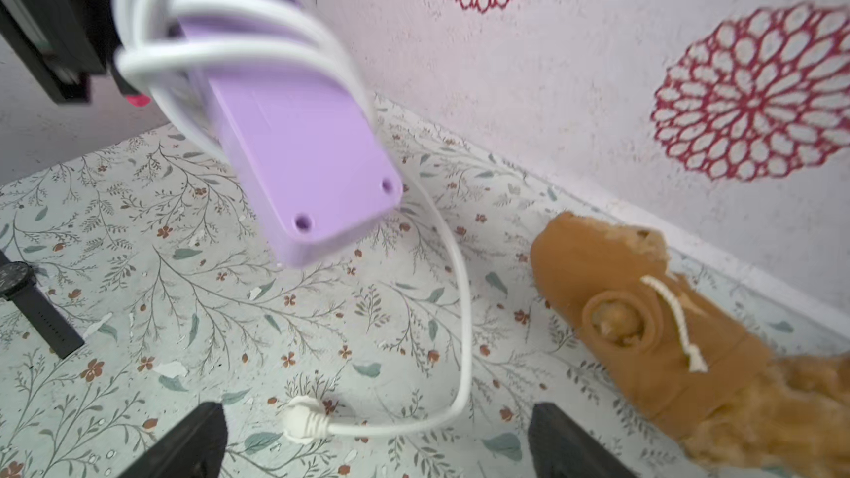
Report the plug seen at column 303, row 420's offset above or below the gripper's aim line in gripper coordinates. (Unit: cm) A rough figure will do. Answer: 17 down
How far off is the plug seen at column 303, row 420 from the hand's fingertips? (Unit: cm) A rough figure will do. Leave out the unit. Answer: 23
